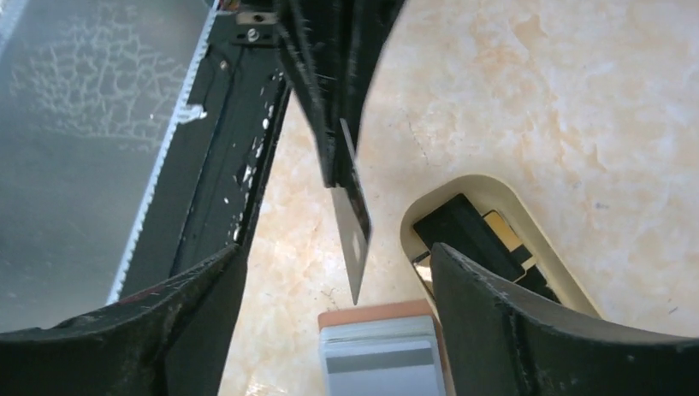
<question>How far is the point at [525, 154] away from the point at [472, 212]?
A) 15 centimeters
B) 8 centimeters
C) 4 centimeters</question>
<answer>B</answer>
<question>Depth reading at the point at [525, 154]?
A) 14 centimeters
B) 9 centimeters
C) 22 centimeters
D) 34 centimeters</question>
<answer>D</answer>
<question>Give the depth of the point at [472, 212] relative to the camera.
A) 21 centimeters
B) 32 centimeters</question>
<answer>B</answer>
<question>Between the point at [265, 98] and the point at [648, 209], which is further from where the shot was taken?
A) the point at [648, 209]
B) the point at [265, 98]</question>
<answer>B</answer>
